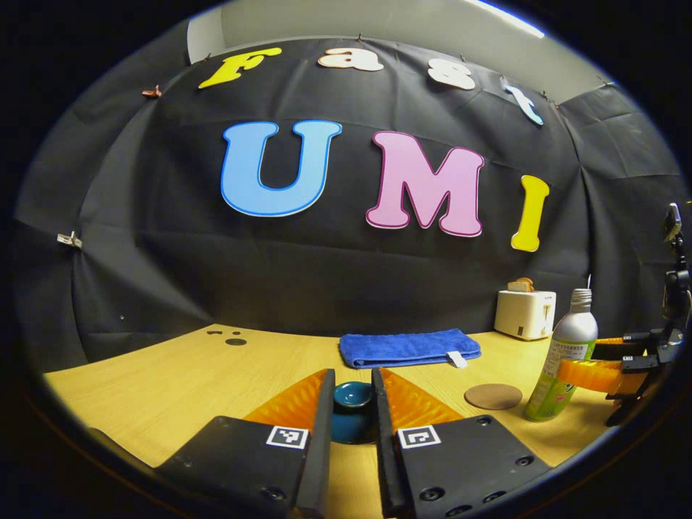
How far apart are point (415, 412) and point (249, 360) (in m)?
0.405

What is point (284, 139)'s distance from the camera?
527 mm

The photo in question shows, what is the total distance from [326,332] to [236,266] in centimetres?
31.3

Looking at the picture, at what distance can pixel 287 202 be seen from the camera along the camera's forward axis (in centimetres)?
53.8

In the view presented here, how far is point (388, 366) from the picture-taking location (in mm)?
391

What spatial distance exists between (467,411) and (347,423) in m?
0.236

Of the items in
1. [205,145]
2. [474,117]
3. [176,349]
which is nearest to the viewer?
[176,349]

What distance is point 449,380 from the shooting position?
316 mm

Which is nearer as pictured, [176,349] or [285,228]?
[176,349]

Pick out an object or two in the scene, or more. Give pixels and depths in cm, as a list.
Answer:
- lid (353, 411): 10.1 cm

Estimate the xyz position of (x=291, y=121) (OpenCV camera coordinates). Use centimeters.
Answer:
(-15.8, -44.6, 52.7)

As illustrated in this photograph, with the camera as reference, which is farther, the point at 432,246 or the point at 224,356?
the point at 432,246

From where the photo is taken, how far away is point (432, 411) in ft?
0.242

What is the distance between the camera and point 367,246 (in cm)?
57.5

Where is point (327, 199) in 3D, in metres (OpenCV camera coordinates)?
(-0.047, -0.171, 0.554)

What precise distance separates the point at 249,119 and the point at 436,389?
0.850 m

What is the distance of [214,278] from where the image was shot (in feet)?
1.800

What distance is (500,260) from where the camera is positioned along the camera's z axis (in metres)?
0.602
